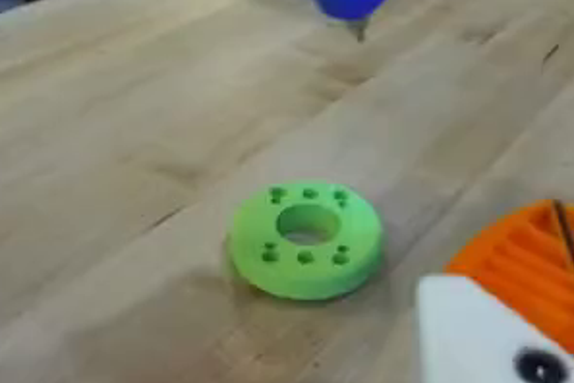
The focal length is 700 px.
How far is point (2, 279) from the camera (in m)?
0.379
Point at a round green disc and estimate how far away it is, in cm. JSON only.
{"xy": [304, 229], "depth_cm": 42.9}
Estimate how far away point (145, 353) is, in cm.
34.9
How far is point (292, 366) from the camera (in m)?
0.351
